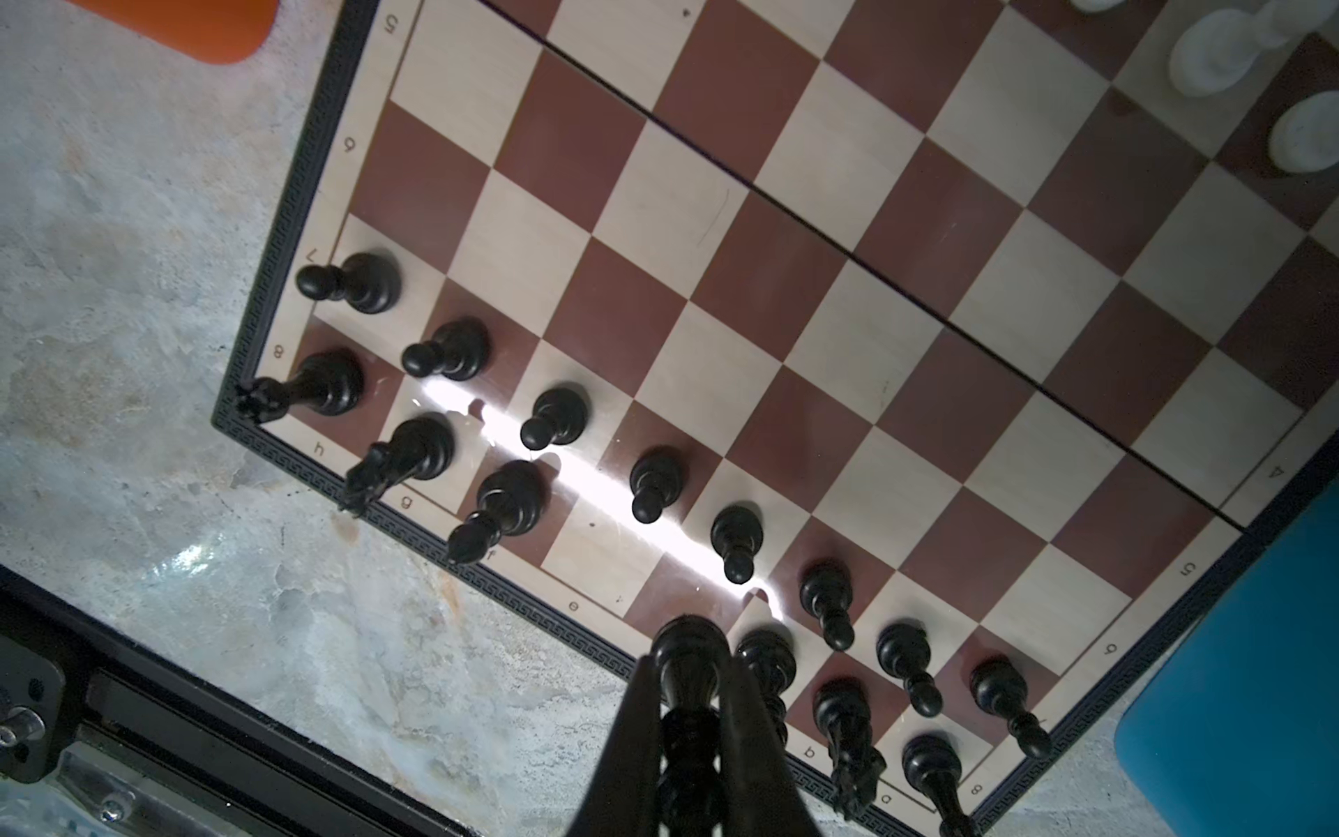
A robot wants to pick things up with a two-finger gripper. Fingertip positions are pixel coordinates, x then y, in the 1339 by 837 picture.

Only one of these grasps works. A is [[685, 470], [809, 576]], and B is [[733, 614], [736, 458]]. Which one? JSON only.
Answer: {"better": "B", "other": "blocked"}

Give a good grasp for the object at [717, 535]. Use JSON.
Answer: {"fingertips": [[735, 589], [739, 487]]}

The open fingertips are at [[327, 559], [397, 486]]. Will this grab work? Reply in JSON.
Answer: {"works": false, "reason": "misses"}

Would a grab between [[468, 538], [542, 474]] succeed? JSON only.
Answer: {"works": true}

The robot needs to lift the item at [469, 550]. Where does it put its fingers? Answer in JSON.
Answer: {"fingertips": [[479, 460], [529, 548]]}

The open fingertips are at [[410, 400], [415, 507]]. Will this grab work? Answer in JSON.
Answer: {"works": true}

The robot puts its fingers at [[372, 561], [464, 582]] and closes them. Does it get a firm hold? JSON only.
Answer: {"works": false, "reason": "misses"}

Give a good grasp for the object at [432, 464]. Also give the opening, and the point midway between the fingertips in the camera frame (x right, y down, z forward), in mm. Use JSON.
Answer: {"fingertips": [[361, 453], [469, 458]], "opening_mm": 33, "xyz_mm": [-80, 12, 138]}

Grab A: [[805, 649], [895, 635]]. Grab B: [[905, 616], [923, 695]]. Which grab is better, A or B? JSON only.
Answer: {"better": "B", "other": "finger_hits_object"}

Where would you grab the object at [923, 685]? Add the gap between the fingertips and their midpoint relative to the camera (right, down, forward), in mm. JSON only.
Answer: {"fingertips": [[874, 631], [941, 675]], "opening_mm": 25, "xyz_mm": [66, 68, 143]}

